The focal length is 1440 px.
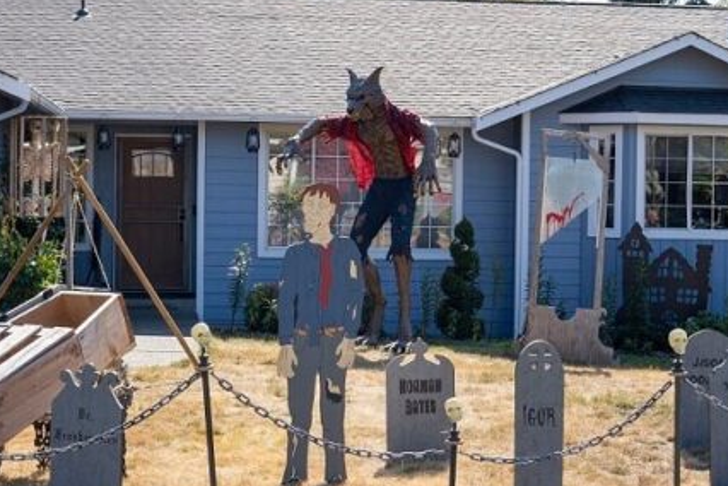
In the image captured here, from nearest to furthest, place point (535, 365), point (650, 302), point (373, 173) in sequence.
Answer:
point (535, 365) → point (373, 173) → point (650, 302)

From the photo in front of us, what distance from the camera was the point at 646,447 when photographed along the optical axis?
386 inches

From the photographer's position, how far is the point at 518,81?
17955 mm

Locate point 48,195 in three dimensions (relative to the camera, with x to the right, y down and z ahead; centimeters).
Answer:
(-339, -51, 1534)

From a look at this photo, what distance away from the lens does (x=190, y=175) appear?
750 inches

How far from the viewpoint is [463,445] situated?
963 cm

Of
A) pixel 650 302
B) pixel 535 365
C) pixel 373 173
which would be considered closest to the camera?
pixel 535 365

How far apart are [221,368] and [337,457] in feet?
13.9

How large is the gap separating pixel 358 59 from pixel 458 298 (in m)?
3.97

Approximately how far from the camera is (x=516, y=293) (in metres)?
16.8

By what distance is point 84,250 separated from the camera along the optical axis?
60.7 feet

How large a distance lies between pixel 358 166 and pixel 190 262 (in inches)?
251

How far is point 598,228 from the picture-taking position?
48.3 ft

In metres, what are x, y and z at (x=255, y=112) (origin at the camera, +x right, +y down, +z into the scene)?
(-1.23, -1.49, 16.34)

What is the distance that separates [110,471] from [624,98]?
10.3m

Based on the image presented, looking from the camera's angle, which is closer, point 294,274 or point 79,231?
point 294,274

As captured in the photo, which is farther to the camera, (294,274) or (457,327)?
(457,327)

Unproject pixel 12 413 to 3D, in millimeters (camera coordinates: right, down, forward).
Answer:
(-2013, 976, 8170)

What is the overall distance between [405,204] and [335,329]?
4.90 m

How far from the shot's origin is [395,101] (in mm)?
16952

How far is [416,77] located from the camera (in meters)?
17.9

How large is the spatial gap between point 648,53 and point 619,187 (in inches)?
60.0

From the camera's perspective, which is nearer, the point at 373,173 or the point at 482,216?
the point at 373,173
